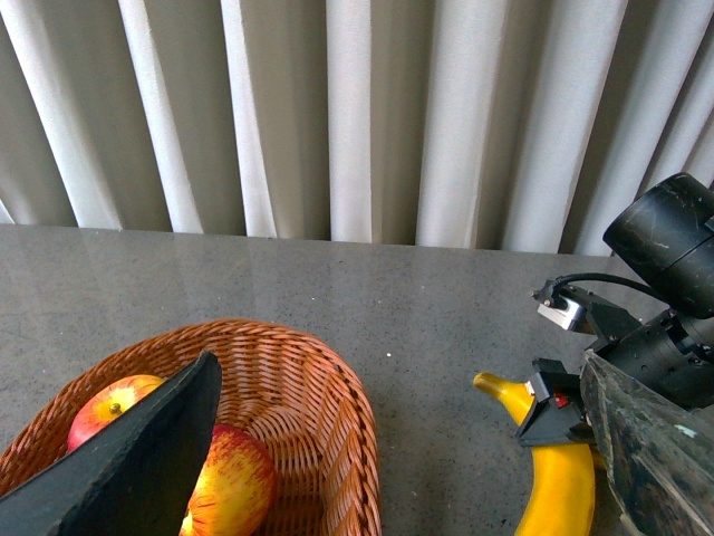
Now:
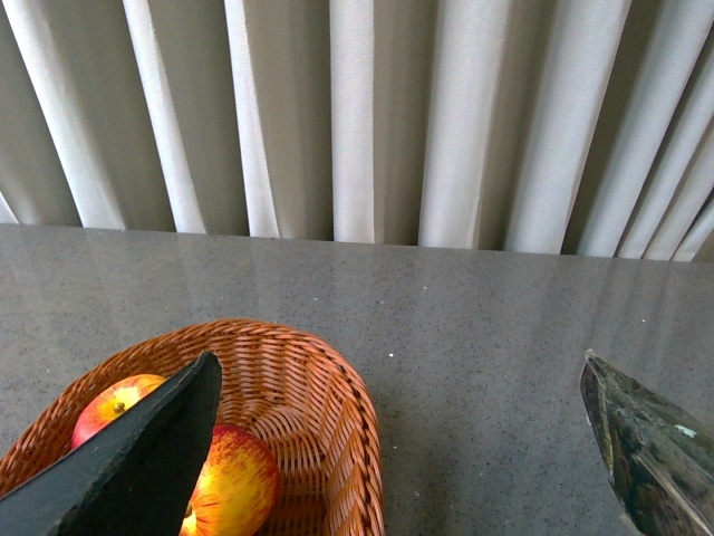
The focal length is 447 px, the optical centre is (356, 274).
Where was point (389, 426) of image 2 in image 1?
[387, 425]
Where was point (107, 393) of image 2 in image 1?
[103, 394]
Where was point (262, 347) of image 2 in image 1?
[259, 347]
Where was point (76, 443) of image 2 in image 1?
[72, 445]
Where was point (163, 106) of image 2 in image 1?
[159, 106]
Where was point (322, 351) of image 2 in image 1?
[320, 351]
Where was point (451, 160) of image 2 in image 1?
[448, 159]
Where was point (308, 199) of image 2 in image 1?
[305, 198]
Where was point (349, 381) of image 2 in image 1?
[346, 381]
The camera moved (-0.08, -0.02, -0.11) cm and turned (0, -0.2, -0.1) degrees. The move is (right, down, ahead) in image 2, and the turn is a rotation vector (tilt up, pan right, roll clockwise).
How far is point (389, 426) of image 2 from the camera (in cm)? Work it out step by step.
Same point in image 1: (387, 425)
Lens distortion: small
Without the rotation = (387, 425) rotated by (0, 0.2, 0.1) degrees = (388, 425)
Parallax in x = 388 - 389 = -1 px, too small to triangulate
Estimated depth ≈ 39.4 cm
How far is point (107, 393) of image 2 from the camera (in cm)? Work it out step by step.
Same point in image 1: (103, 394)
Lens distortion: small
Without the rotation = (103, 394) rotated by (0, 0.2, 0.1) degrees = (105, 393)
Parallax in x = 105 - 107 = -2 px, too small to triangulate
Estimated depth ≈ 32.0 cm
